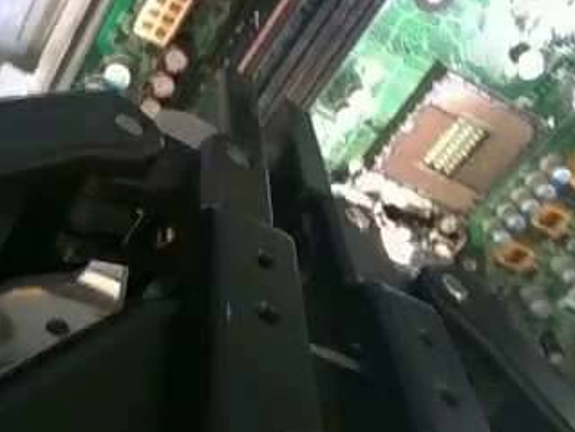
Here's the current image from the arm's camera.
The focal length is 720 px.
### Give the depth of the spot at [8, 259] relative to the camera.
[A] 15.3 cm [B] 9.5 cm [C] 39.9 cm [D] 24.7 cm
B

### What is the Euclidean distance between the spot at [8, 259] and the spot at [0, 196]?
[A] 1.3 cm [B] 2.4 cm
A

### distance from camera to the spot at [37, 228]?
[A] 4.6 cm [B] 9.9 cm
B

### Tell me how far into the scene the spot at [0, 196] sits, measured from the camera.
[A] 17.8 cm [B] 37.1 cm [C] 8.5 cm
C

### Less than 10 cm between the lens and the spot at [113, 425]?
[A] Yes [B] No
A

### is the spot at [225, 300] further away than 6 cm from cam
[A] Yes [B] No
A

